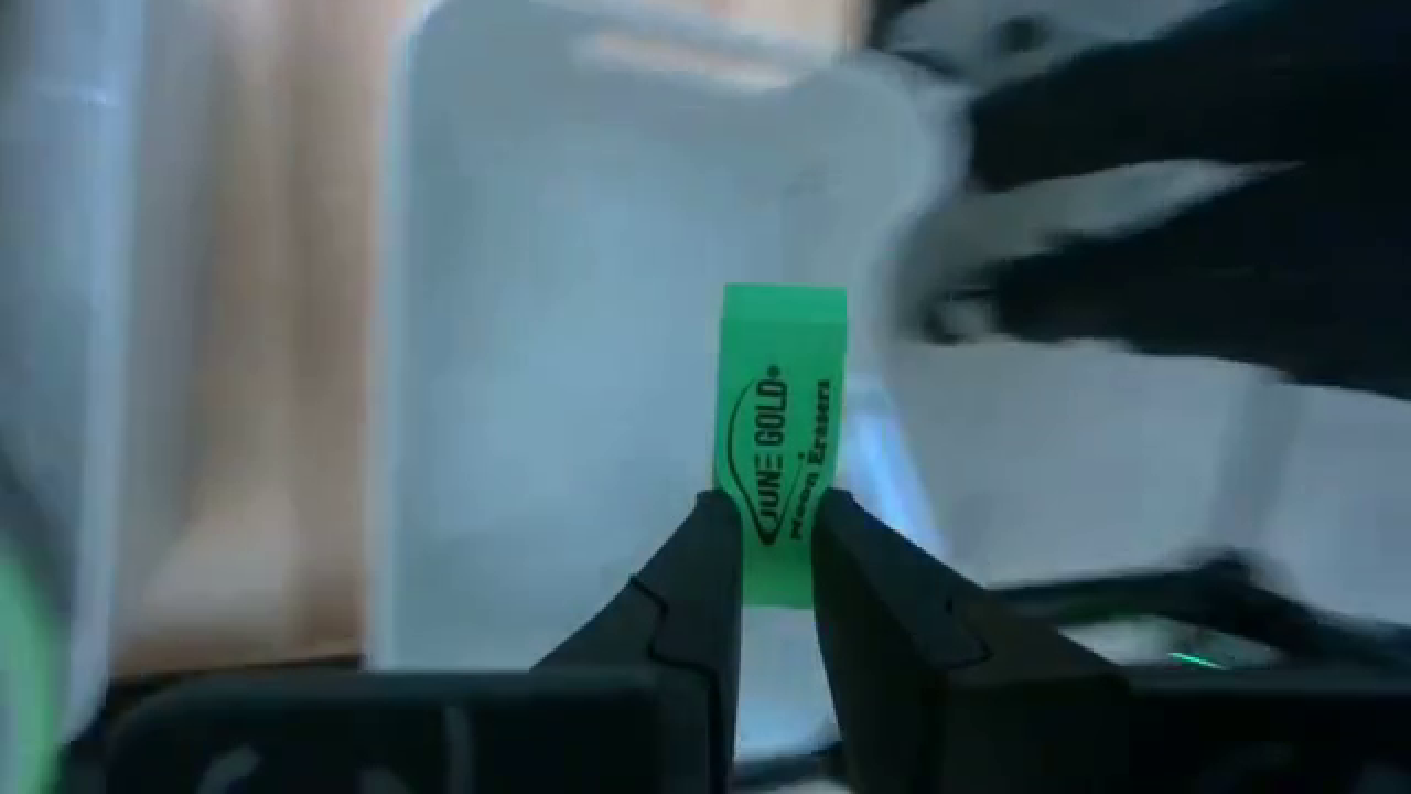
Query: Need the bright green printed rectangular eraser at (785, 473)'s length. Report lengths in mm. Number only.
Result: 46
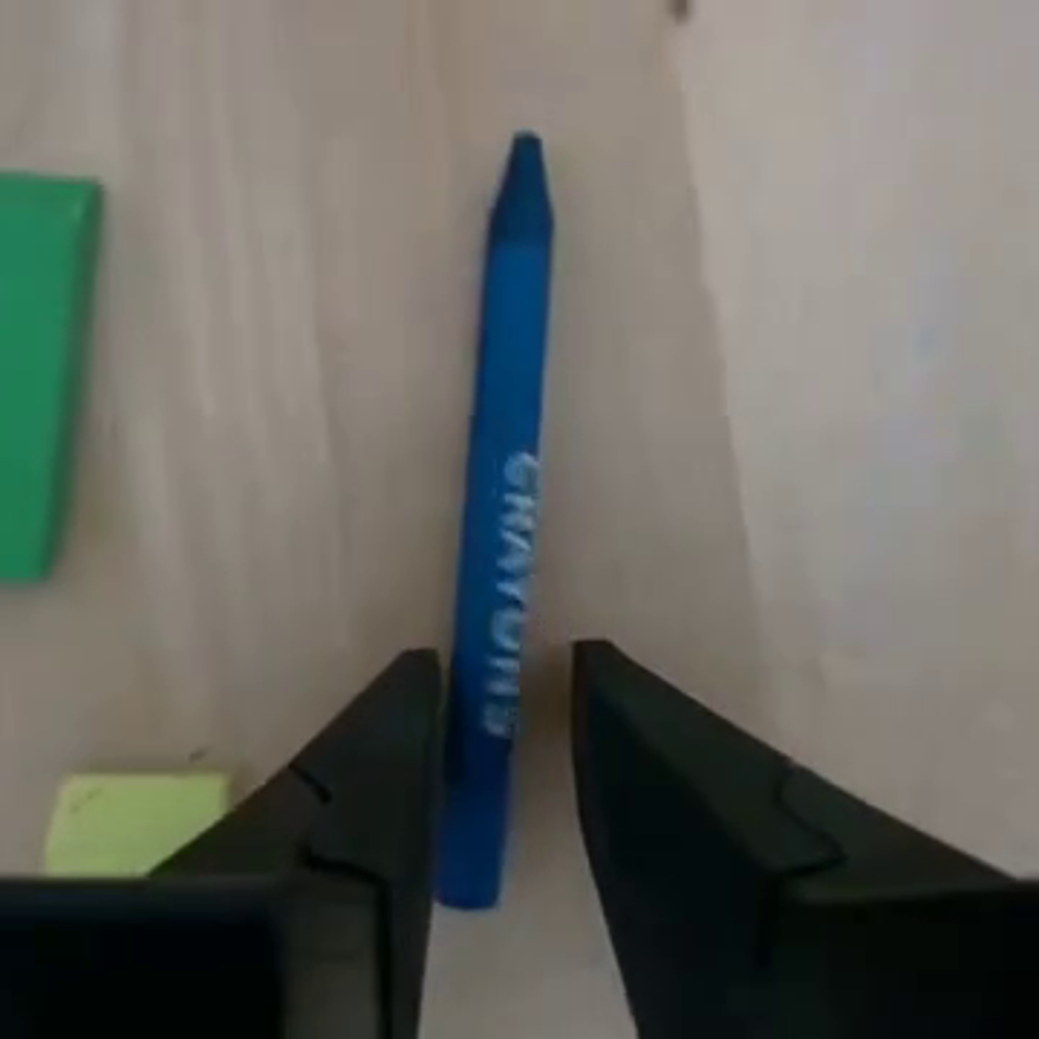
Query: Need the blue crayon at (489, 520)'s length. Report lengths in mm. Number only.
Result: 88
